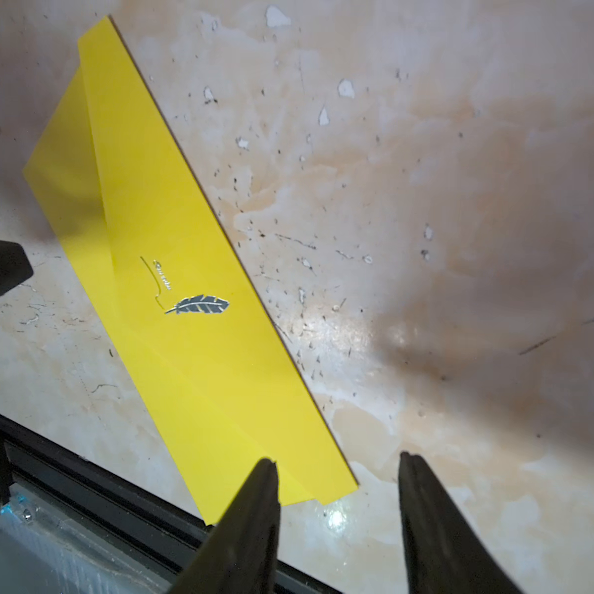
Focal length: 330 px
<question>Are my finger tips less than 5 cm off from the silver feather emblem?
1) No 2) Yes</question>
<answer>1</answer>
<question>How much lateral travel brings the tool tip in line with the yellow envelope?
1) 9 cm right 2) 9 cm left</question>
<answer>2</answer>
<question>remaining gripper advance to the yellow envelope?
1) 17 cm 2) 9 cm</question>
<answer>2</answer>
